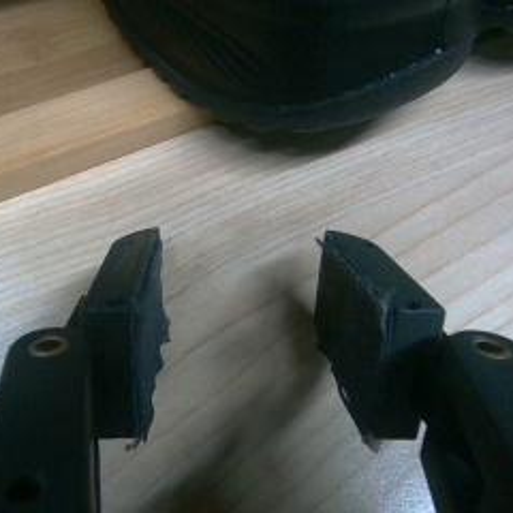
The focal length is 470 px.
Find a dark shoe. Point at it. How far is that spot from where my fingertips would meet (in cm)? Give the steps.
Where the fingertips would meet: at (238, 287), depth ≈ 11.4 cm
Dark shoe: at (293, 65), depth ≈ 10.0 cm
Forward = object depth − fingertip depth = 10.0 − 11.4 = -1.4 cm
Right of the fingertips ≈ 1.1 cm
Down from the fingertips ≈ -4.9 cm
Distance = √(forward² + right² + down²) = √((-1.4)² + 1.1² + (-4.9)²) = 5.2 cm
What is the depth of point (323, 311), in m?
0.095
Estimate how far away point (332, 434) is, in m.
0.097
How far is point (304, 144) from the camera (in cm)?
13.8
